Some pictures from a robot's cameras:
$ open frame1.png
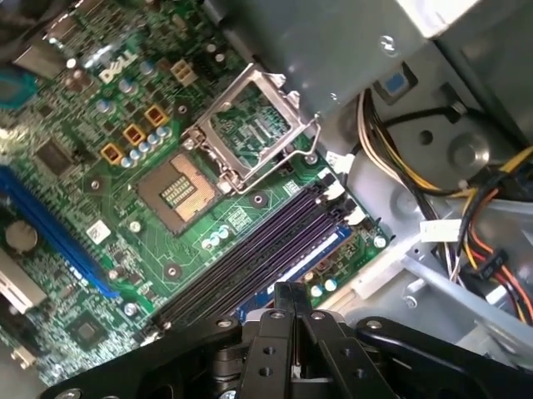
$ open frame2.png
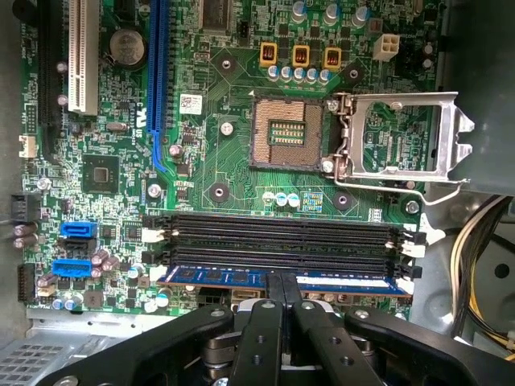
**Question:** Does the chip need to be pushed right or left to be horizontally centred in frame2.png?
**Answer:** Right

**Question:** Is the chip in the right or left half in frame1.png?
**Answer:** Left

